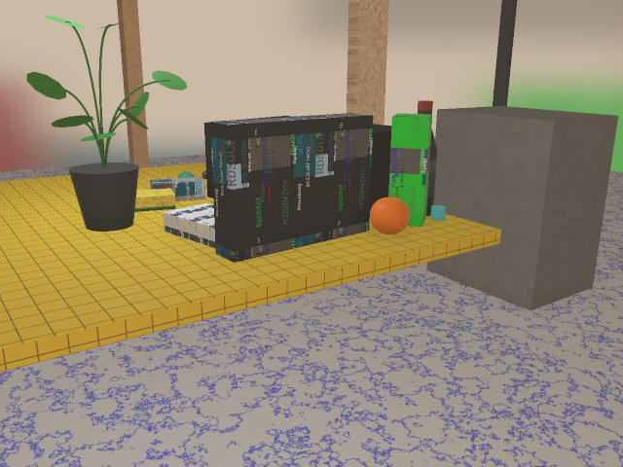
In this picture, how far from the camera is the sponge at pixel (155, 199) (centimeters)? Number only. 124
In this picture, how far from the camera is the surface at (291, 224) (centimeters)? Number only. 98
In this picture, how far from the camera is the box at pixel (182, 187) (centimeters)? Number only. 132
In this picture, how far from the camera is the surface at (451, 426) (centimeters)? Number only. 156
In this picture, how far from the camera is the surface at (54, 441) (centimeters)? Number only. 150
